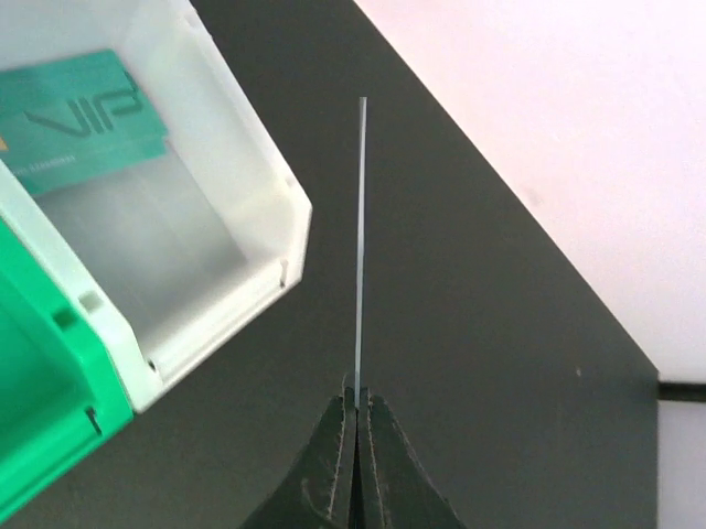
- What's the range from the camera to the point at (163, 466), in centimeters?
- 24 centimeters.
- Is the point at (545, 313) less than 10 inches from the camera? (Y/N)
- N
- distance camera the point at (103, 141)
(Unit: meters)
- The depth is 0.23 meters.
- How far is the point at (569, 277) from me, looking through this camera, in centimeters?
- I'd say 61 centimeters.
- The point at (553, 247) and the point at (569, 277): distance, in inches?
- Roughly 2 inches.
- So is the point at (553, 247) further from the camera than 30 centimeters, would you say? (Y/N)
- Y
